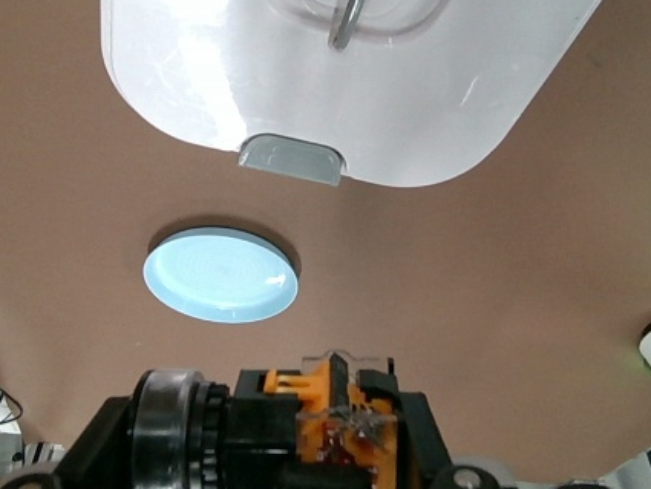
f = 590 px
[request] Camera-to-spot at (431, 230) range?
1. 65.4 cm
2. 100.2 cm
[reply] 1. 65.4 cm
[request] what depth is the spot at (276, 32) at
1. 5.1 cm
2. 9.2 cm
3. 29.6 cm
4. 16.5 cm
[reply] 3. 29.6 cm
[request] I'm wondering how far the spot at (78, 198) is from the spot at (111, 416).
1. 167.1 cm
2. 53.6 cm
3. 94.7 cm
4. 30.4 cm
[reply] 2. 53.6 cm
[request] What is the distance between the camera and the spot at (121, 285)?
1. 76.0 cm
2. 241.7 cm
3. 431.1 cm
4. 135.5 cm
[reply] 1. 76.0 cm
